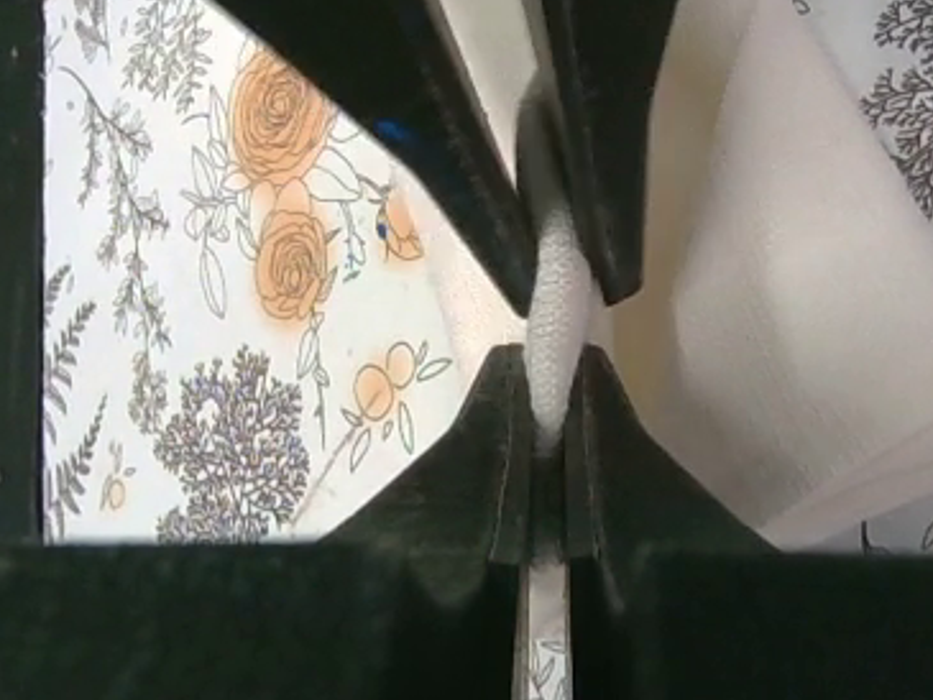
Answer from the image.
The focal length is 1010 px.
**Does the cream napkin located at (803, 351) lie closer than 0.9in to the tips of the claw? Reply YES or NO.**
NO

